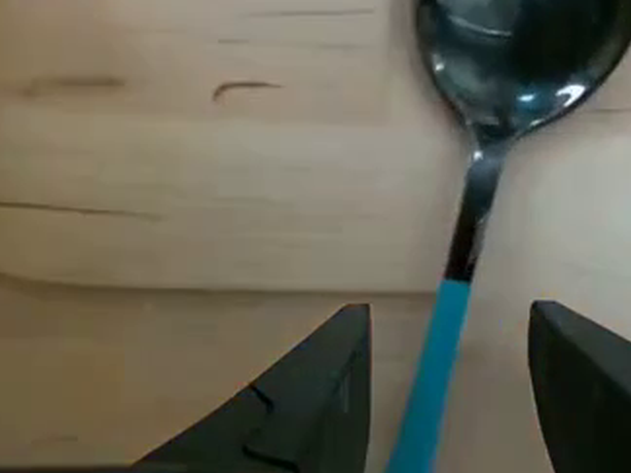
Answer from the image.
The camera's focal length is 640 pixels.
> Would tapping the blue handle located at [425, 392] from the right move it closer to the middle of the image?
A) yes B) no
A
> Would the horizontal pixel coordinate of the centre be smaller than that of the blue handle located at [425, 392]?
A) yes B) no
A
